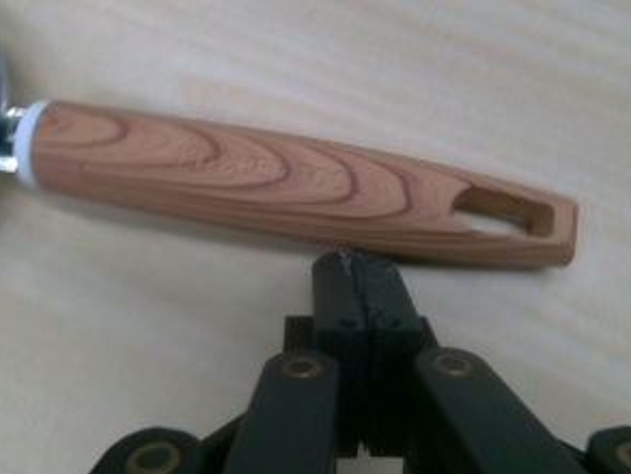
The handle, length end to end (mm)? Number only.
142
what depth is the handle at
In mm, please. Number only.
116
